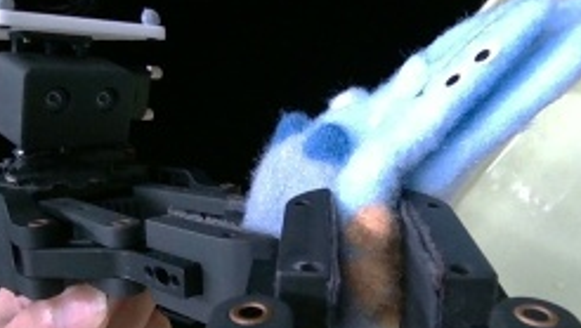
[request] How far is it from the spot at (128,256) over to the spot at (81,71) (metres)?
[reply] About 0.082 metres
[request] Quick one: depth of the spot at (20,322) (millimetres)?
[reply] About 157 millimetres
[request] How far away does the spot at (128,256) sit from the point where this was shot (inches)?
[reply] About 5.4 inches
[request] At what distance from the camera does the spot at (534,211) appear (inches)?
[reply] About 11.9 inches
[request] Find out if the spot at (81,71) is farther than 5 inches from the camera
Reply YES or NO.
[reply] YES
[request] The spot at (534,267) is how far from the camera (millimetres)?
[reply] About 281 millimetres
